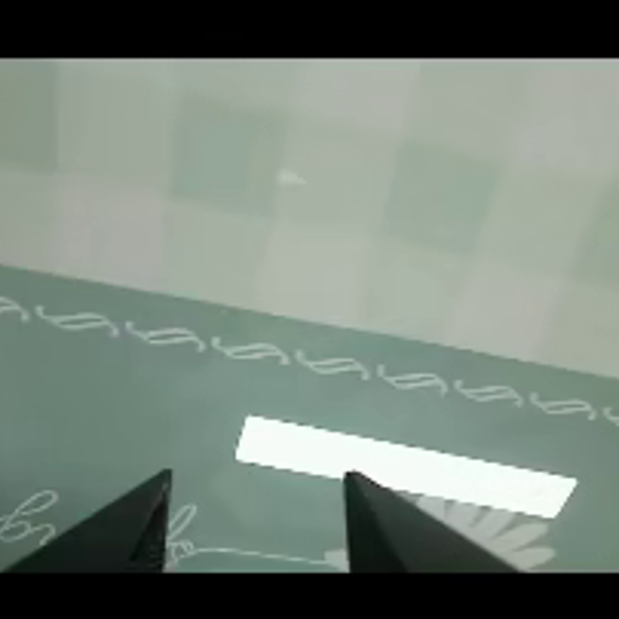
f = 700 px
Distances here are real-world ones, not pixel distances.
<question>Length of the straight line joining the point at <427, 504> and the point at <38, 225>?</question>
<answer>Approximately 21.8 centimetres.</answer>
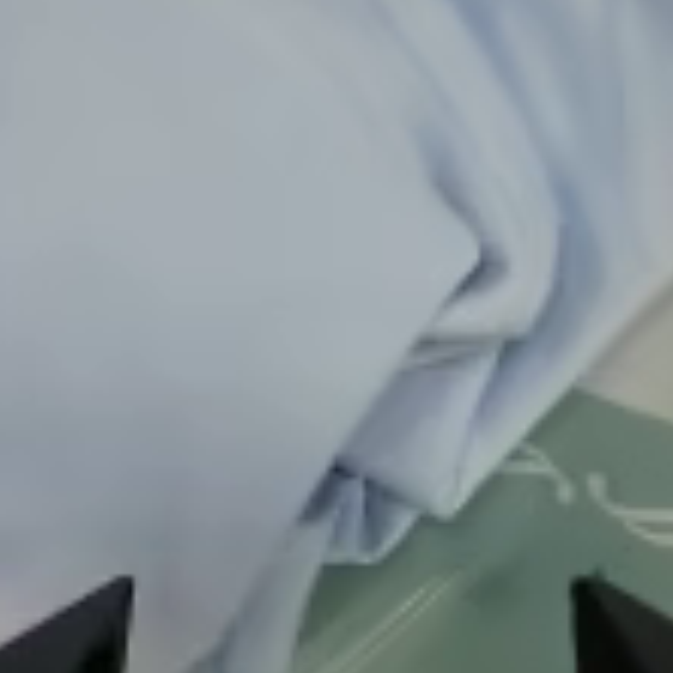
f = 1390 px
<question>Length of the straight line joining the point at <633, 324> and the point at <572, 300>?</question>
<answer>Approximately 1.1 centimetres.</answer>
